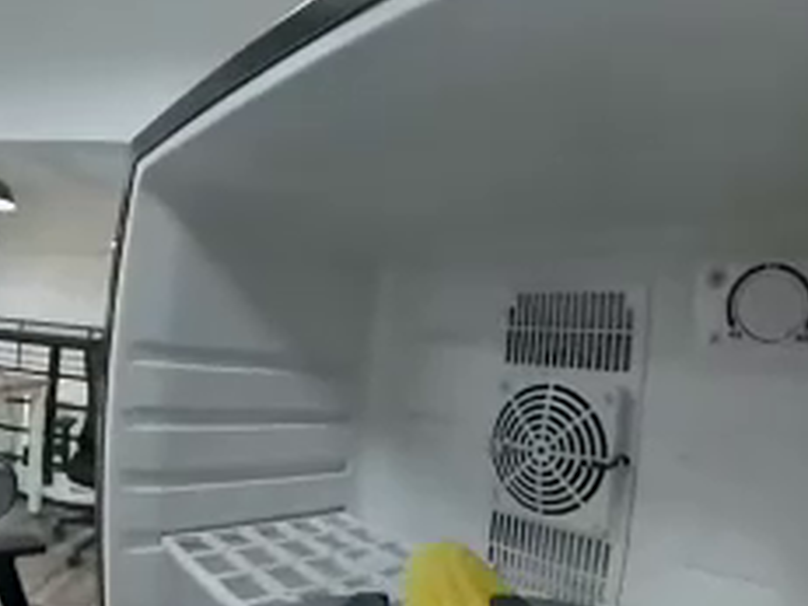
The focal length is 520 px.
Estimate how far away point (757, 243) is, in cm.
24.7
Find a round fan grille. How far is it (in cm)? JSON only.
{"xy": [554, 453], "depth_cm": 30.5}
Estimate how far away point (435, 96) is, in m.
0.18
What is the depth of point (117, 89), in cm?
271.4
